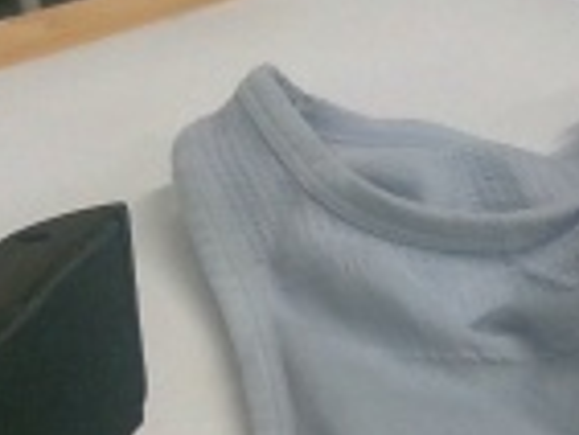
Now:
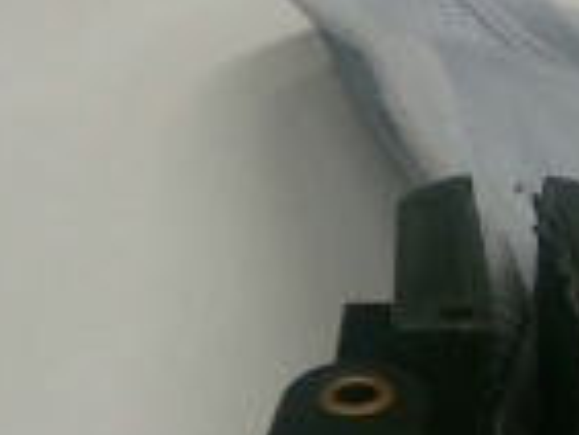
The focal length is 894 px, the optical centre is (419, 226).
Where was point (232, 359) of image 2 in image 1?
out of view
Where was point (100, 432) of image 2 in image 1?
out of view
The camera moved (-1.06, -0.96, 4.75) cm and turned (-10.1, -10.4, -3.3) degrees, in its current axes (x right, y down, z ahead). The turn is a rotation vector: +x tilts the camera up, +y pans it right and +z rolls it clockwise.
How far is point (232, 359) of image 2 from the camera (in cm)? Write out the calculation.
Match in image 1: out of view, so can't triangulate
Depth by eye ≈ 19.9 cm
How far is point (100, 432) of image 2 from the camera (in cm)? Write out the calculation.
Match in image 1: out of view, so can't triangulate
Depth by eye ≈ 18.6 cm
